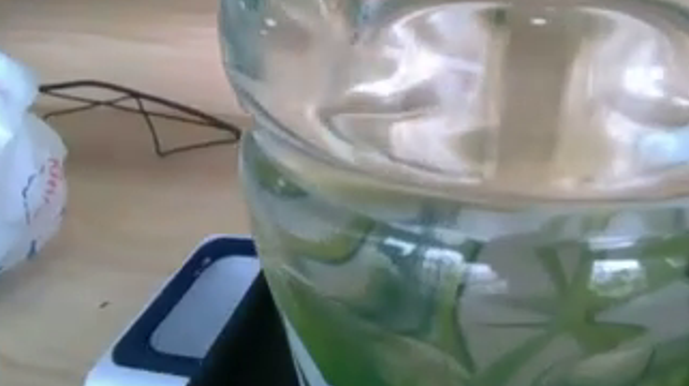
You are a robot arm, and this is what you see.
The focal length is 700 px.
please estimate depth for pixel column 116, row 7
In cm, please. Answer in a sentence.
The z-distance from the camera to pixel column 116, row 7 is 78.8 centimetres.
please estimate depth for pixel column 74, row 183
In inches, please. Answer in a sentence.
The range from the camera to pixel column 74, row 183 is 26.8 inches.
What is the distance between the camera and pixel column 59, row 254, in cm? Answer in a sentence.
From the lens, pixel column 59, row 254 is about 56.6 centimetres away.
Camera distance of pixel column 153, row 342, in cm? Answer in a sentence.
The distance from the camera to pixel column 153, row 342 is 33.1 centimetres.
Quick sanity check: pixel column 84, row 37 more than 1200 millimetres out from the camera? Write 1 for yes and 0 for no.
0
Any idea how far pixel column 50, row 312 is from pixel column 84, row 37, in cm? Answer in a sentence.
The straight-line distance between pixel column 50, row 312 and pixel column 84, row 37 is 42.0 centimetres.
